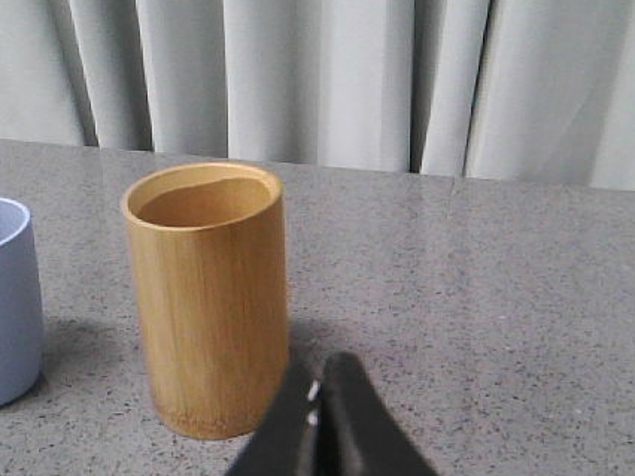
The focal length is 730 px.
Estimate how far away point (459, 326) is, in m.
0.48
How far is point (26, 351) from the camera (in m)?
0.41
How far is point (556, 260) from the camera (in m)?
0.56
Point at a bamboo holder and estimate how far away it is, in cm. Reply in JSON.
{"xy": [227, 312], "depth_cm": 35.7}
